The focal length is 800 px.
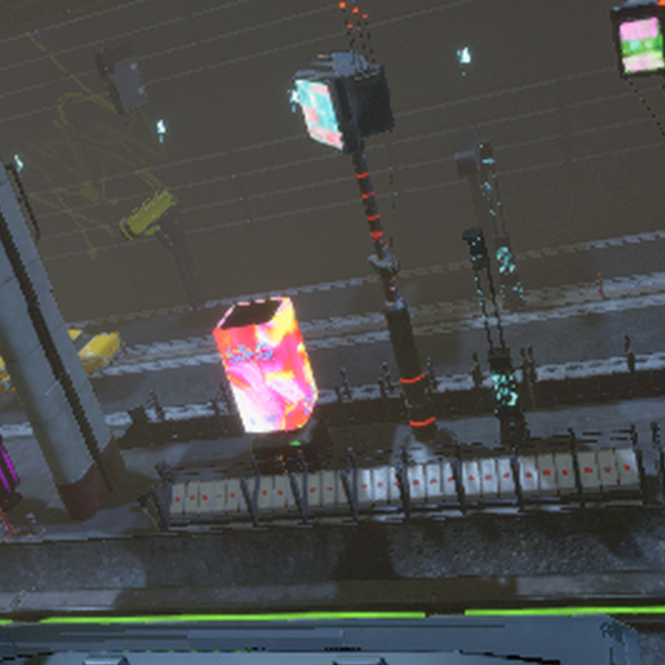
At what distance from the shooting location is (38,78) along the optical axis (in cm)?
2999

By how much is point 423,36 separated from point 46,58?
14329 millimetres

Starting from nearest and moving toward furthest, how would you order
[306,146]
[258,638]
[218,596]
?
1. [258,638]
2. [218,596]
3. [306,146]

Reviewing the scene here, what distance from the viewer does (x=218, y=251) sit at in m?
32.2

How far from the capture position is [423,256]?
30632 millimetres

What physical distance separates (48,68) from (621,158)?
21.3 meters

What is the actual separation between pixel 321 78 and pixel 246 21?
1392 cm

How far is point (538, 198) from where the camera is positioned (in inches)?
1133

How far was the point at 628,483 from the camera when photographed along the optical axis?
54.5 feet

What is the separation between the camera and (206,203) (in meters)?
31.3

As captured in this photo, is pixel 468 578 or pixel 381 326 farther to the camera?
pixel 381 326

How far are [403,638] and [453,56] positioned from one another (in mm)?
19070

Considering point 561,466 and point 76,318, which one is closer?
point 561,466

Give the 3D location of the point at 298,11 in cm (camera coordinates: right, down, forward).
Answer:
(-123, -1127, 2727)

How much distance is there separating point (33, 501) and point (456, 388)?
12.0 metres

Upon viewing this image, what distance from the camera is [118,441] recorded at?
23.5 meters

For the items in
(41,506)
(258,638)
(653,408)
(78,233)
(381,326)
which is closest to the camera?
(258,638)

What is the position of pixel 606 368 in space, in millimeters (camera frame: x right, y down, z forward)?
(7054, 864, 21228)

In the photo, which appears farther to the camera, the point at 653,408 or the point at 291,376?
the point at 291,376

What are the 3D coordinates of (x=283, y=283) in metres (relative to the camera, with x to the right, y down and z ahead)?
(-2.06, -2.08, 32.31)

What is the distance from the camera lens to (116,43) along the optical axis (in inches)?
1089

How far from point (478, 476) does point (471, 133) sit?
1361 cm

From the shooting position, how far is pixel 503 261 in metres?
25.3
